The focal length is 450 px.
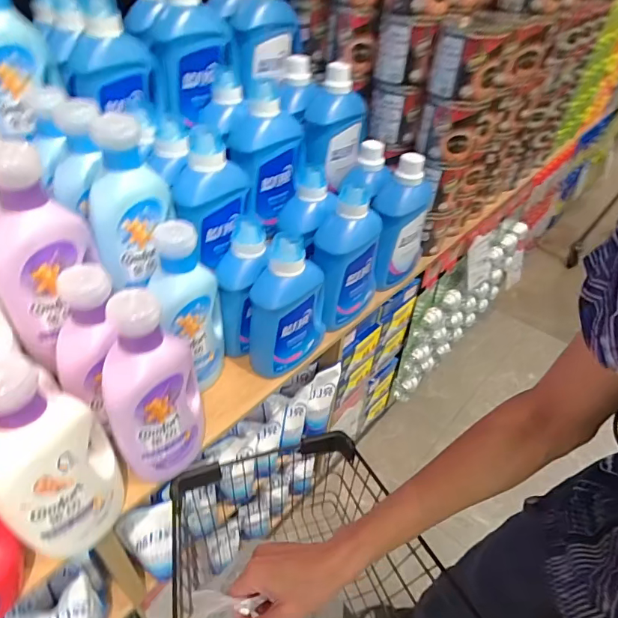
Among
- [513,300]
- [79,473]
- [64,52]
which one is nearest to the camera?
[79,473]

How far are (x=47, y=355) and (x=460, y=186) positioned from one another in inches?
40.88

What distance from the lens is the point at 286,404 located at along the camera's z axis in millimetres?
946

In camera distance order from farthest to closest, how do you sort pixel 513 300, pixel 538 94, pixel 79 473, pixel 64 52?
pixel 513 300, pixel 538 94, pixel 64 52, pixel 79 473

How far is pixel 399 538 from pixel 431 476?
67mm

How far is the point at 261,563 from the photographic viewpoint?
0.416 m

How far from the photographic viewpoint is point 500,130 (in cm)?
130.0

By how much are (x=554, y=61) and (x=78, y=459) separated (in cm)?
161.2

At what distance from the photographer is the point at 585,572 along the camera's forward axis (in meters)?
0.410

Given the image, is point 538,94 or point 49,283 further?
point 538,94

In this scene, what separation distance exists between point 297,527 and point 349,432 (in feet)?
1.522

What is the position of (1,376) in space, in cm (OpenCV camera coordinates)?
(-30.9, 7.0, 42.5)

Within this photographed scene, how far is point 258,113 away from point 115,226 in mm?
391

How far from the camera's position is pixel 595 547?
41.4cm

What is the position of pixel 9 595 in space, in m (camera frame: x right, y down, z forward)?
(-0.377, 0.361, 0.510)

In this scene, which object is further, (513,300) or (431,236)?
(513,300)

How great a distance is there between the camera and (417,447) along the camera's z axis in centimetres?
165.4

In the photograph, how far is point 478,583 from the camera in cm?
58.8

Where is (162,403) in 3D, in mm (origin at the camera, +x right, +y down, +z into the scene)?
(-197, 130, 575)

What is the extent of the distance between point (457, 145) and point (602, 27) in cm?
110.2

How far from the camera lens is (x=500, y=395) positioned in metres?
1.872

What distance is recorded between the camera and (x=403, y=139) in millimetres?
1176
